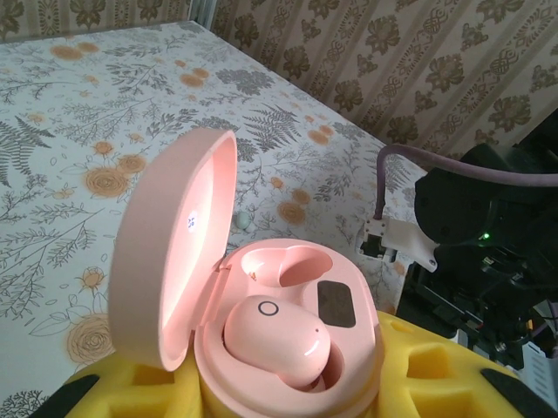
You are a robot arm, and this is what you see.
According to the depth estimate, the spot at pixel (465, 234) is 21.8 centimeters from the camera.
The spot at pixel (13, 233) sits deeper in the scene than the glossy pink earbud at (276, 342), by 22.1 centimeters.
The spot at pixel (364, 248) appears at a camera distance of 32.6 centimeters.
